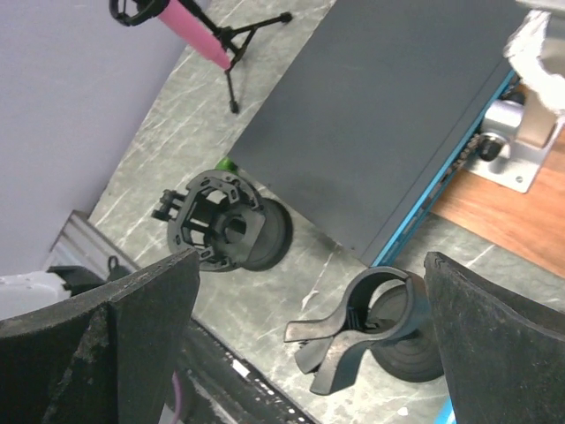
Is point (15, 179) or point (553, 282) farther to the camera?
point (15, 179)

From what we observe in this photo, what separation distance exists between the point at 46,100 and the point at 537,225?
2.573 ft

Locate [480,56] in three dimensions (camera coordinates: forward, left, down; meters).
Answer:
(0.418, -0.230, -0.181)

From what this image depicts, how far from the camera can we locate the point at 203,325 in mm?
596

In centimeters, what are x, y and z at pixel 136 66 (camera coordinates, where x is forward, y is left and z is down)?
(79.1, 28.7, -28.8)

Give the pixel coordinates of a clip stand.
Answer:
[385,322]

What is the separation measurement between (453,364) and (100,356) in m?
0.095

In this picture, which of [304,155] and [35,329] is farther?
[304,155]

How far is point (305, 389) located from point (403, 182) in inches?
11.31

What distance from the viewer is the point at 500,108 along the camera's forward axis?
1.211ft

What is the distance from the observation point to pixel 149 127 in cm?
78.6

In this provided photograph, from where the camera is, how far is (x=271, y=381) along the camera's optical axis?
51.3 centimetres

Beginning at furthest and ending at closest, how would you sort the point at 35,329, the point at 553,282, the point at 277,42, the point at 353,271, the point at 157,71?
the point at 157,71 > the point at 277,42 > the point at 353,271 > the point at 553,282 > the point at 35,329

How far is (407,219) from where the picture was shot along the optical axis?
413mm

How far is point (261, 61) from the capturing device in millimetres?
678

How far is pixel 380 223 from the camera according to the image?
16.86 inches

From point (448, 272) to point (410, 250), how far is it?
1.195ft

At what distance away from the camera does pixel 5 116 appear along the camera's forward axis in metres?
0.677
